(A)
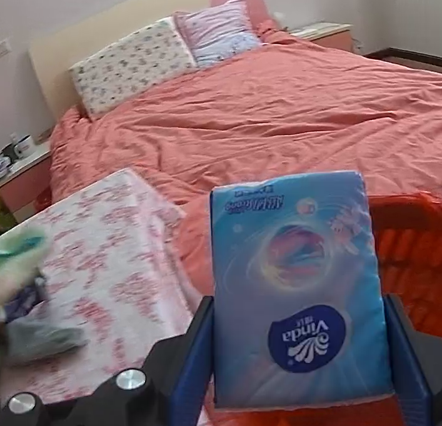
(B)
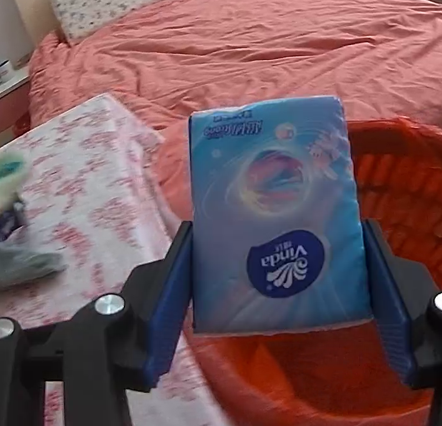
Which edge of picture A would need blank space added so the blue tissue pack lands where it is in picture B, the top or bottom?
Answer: bottom
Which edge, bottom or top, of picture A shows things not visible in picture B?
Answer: top
